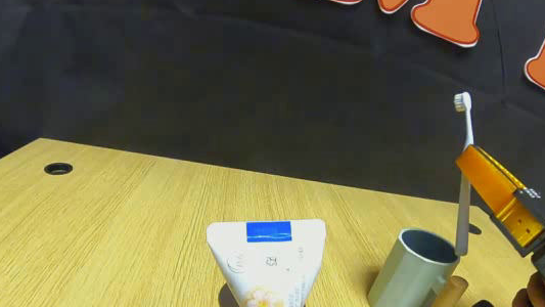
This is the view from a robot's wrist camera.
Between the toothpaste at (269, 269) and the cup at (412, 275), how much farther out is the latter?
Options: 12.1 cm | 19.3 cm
19.3 cm
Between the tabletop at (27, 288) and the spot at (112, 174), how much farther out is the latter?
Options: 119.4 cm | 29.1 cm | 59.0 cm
29.1 cm
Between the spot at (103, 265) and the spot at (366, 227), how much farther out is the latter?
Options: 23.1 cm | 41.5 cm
23.1 cm
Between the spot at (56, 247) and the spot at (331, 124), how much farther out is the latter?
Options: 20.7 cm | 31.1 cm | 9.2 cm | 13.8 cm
31.1 cm
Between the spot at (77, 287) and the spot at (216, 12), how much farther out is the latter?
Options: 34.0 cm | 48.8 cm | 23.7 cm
23.7 cm
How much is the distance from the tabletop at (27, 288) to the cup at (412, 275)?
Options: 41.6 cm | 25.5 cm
41.6 cm
